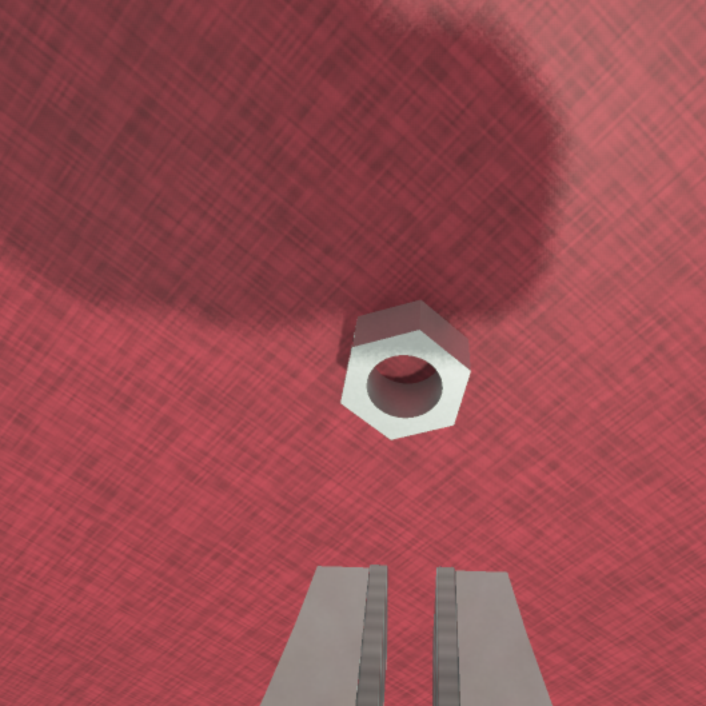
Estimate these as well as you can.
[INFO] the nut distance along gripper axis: 7.3cm
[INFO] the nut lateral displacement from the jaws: 0.2cm to the left
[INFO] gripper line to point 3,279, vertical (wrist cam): 1.3cm up
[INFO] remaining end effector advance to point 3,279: 7.9cm
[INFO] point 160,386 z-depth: 18.2cm
